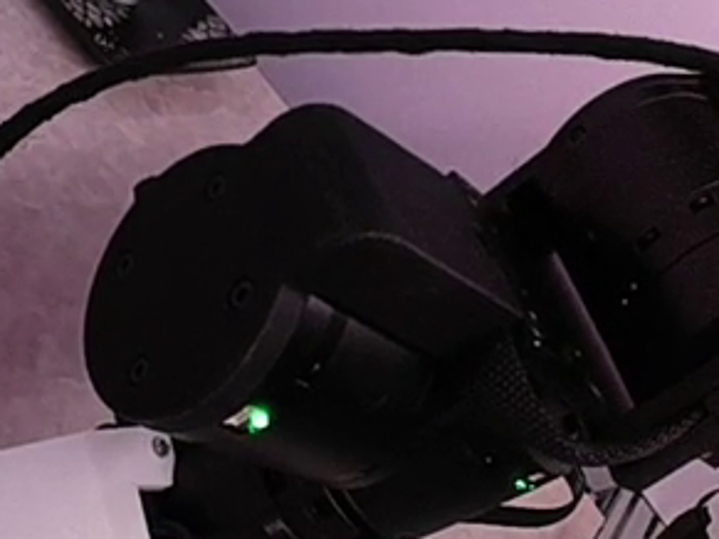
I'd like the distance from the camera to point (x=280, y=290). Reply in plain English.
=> 147mm, roughly.
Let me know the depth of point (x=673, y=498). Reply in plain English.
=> I'd estimate 775mm.
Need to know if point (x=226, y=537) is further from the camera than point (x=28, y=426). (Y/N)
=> N
